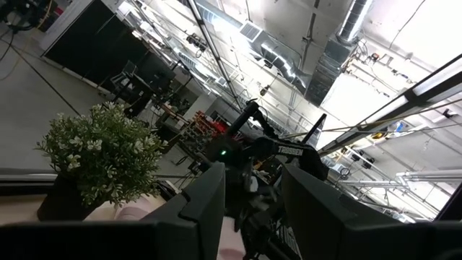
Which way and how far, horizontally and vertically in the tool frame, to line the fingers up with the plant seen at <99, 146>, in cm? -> left: 20.2 and down: 7.8
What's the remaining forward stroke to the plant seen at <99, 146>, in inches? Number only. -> 8.2
